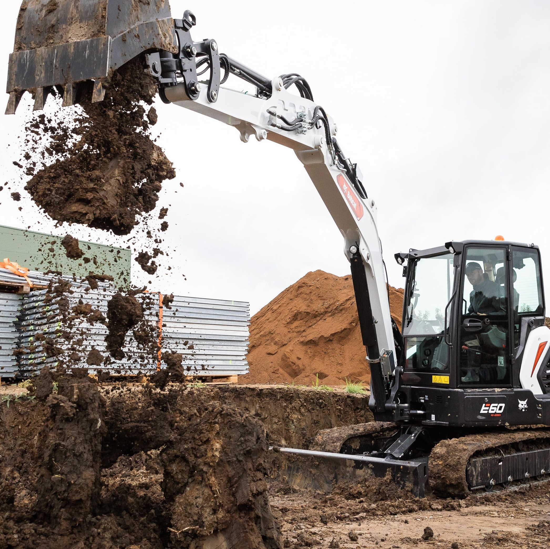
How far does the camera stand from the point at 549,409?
8.37 meters

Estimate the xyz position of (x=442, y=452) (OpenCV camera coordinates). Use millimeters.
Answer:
(1815, 1932, 7401)

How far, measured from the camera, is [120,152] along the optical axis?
15.1ft

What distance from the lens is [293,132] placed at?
6.93m

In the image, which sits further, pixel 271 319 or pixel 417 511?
pixel 271 319

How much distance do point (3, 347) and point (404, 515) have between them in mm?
5906

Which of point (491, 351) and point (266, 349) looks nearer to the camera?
point (491, 351)

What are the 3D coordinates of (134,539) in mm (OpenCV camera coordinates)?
(-861, 1619, 4214)

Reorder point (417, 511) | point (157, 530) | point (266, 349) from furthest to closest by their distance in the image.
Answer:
point (266, 349)
point (417, 511)
point (157, 530)

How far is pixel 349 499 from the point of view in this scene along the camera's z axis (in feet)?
24.8

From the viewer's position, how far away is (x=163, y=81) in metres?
5.03

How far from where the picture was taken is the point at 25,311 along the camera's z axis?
9.77 metres

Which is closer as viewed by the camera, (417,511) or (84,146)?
(84,146)

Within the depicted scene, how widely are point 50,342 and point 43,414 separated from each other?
50cm

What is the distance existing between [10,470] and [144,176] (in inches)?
83.9

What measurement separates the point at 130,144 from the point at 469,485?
5305mm

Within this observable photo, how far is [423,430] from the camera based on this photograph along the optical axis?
827 centimetres

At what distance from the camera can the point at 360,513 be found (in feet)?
22.6

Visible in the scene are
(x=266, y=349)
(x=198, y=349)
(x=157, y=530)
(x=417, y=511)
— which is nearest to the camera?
(x=157, y=530)

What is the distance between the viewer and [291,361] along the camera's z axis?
18.0 meters

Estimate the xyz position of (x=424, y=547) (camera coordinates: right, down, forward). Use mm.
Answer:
(1206, 2195, 5507)

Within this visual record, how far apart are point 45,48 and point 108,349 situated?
2079 millimetres

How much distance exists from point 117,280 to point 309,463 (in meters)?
4.04
